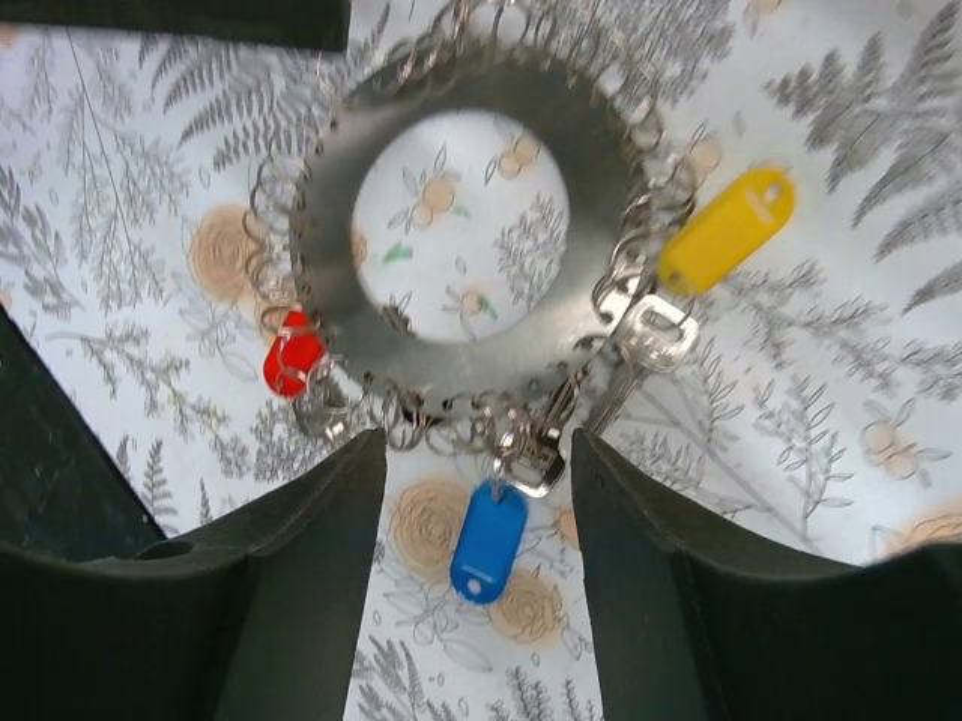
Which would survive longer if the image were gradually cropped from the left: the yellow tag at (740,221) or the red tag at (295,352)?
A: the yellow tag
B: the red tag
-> A
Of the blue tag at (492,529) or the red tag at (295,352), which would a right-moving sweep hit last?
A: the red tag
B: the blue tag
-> B
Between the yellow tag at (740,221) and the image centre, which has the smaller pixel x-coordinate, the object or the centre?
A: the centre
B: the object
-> A
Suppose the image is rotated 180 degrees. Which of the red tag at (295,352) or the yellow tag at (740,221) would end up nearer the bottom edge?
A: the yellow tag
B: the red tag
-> A
